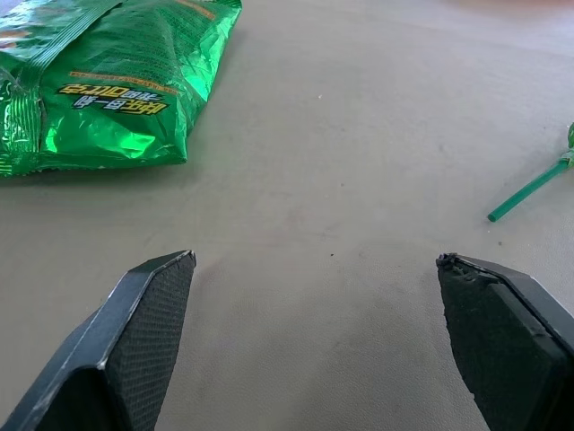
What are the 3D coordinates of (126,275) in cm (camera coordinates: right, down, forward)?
(-3.3, 1.3, 7.5)

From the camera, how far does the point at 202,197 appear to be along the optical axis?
144mm

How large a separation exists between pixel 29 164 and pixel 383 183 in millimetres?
145

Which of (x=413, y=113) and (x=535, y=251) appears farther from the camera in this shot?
(x=413, y=113)

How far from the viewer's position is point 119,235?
0.131 m

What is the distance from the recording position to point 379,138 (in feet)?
0.555

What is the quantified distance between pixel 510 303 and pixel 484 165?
102 mm

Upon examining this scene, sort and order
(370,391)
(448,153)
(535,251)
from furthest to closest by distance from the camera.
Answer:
1. (448,153)
2. (535,251)
3. (370,391)

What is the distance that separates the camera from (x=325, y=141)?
0.553 feet

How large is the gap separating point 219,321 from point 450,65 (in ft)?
0.689

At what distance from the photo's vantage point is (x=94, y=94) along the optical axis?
5.77 inches

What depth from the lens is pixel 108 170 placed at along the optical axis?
0.515ft

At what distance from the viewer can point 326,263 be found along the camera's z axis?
0.395 feet

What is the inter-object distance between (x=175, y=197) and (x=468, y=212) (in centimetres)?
11.5

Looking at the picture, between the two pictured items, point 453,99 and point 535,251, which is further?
point 453,99

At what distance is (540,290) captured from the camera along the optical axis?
0.069 m

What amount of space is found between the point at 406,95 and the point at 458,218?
0.092 metres

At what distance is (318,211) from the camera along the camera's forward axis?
0.451ft

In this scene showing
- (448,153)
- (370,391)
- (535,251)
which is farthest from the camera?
(448,153)

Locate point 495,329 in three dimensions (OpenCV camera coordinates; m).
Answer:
(0.044, 0.023, 0.071)

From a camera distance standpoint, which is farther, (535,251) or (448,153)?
(448,153)

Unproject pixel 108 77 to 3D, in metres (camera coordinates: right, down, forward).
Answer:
(-0.076, -0.061, 0.154)

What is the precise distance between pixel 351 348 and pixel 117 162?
111 millimetres
